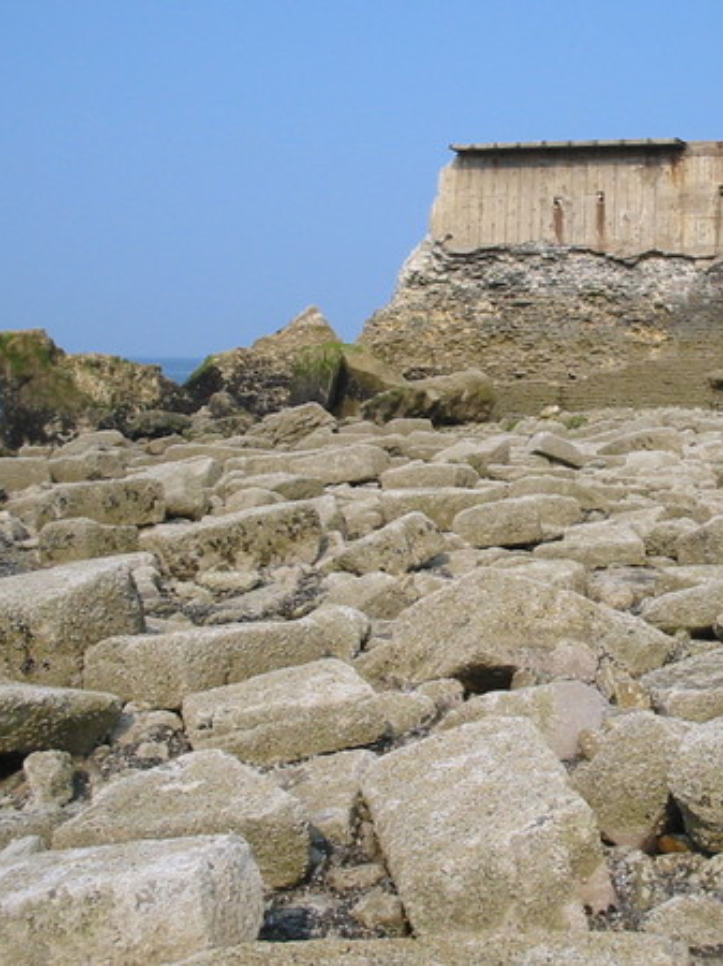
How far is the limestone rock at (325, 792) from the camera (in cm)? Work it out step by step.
Opposite edges: (272, 774), (365, 774)
True size ≈ 22.0 cm
Size in the image = 365 − 272 = 93 px
Focal length ≈ 1320 px
Distance = focal length × true size ÷ size in the image = 1320 × 22.0 ÷ 93 = 312.3 cm
